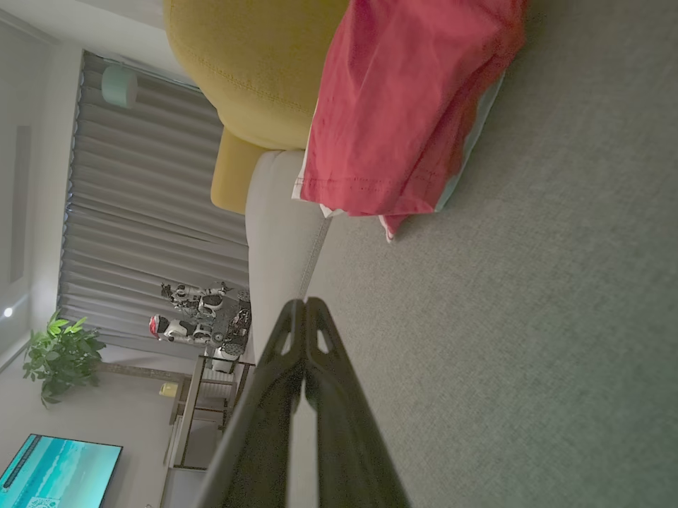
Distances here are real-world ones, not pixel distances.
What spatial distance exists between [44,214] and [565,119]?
164.72 inches

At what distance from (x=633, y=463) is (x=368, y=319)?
172 millimetres

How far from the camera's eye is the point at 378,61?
220mm

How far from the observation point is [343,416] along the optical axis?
0.211 ft

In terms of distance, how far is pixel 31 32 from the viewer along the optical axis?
2.513 meters

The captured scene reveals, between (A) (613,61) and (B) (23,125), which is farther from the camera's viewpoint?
(B) (23,125)

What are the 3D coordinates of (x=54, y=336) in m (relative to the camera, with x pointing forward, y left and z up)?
(2.926, 2.675, -0.771)

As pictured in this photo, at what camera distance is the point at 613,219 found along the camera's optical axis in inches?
5.34

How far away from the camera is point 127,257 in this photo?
11.808ft

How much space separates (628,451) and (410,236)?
15.8 cm

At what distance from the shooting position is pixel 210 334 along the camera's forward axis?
140.42 inches

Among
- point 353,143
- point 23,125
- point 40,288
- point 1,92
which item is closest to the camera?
point 353,143

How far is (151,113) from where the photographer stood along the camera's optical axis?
10.907ft

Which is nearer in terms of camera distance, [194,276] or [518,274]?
[518,274]

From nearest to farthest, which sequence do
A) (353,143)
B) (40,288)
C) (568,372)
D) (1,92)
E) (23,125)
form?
1. (568,372)
2. (353,143)
3. (1,92)
4. (23,125)
5. (40,288)

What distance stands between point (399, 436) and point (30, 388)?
400.1cm

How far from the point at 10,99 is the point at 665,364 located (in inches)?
151.54

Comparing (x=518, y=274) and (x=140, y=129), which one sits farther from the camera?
(x=140, y=129)

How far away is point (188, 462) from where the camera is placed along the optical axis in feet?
7.686

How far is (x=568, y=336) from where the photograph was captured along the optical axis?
138 mm

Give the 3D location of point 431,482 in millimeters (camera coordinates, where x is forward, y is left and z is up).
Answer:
(173, -48, -117)

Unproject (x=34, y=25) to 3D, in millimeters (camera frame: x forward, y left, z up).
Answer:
(2392, 2244, 1716)

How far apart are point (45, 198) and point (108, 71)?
4.577 feet
